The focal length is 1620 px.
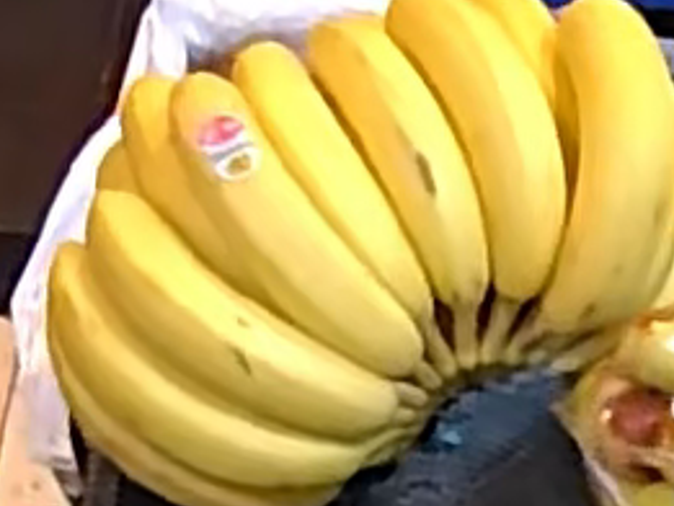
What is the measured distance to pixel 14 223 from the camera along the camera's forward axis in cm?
194.7

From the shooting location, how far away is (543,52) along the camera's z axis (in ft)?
2.613

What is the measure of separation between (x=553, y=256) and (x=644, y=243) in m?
0.041

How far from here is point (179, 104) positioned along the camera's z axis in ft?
2.406

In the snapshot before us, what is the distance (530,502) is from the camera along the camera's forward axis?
2.264ft

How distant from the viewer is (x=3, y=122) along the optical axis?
2.006 metres

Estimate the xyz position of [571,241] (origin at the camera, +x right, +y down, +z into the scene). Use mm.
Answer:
(103, -5, 704)

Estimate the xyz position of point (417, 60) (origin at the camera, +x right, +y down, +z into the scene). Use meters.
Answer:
(0.036, -0.087, 0.733)

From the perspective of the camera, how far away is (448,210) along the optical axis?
2.326ft

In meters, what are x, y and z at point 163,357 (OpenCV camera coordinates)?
(-0.073, 0.044, 0.681)

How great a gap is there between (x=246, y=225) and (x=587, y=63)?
0.568ft

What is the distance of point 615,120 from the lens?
2.334 feet

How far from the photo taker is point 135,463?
0.723m

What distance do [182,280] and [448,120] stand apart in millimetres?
138

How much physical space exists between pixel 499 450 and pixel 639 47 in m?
0.192

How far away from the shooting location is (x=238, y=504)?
71.4cm

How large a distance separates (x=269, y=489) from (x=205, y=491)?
0.029 meters
